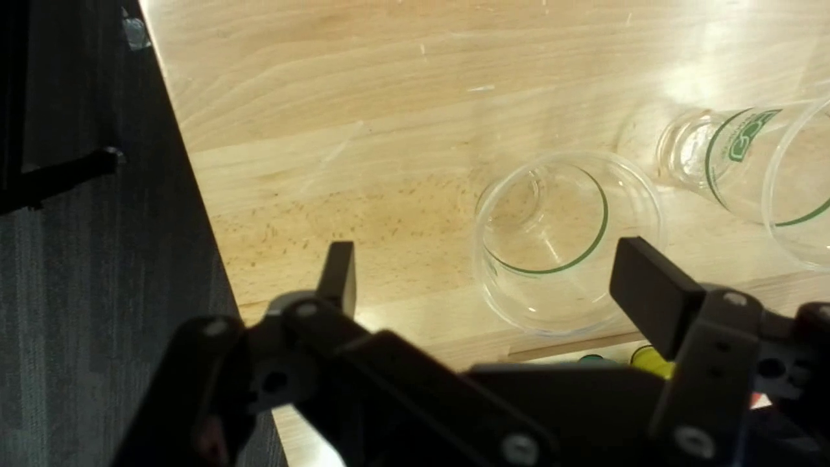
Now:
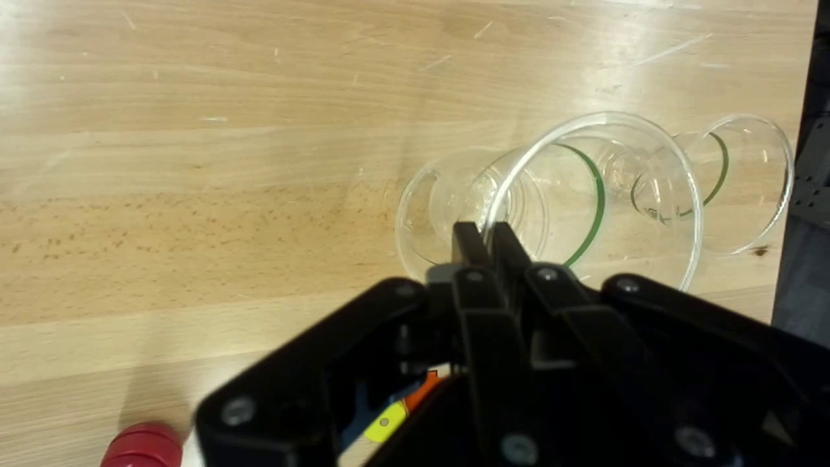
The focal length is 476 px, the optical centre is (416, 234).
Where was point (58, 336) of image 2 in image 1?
hidden
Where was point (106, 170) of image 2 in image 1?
[380, 158]
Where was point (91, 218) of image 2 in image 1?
[368, 207]
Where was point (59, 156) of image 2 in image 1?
[336, 149]
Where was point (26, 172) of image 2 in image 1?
[308, 169]
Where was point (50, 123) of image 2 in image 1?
[326, 116]
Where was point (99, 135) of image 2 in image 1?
[371, 122]
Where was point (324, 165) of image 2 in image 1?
[595, 124]
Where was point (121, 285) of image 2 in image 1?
[399, 271]
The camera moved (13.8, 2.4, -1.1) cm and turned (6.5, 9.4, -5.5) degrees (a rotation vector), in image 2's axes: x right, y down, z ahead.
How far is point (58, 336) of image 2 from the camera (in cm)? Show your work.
Same point in image 1: hidden, so can't triangulate
Depth ≈ 33.3 cm
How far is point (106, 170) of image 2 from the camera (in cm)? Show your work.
Same point in image 1: (380, 158)
Lens distortion: small
With the camera's turn undone = (380, 158) rotated by (-6.5, -9.4, 5.5) degrees = (306, 205)
Disparity in x = 306 - 106 = 200 px
Pixels from centre = 306 - 416 = -110 px
Depth = (focal length × move right - pixels from centre × move ahead) / disparity = (476 × 13.8 - (-110) × (-1.1)) / 200 = (6568.8 - 121) / 200 = 6447.8 / 200 = 32.2 cm
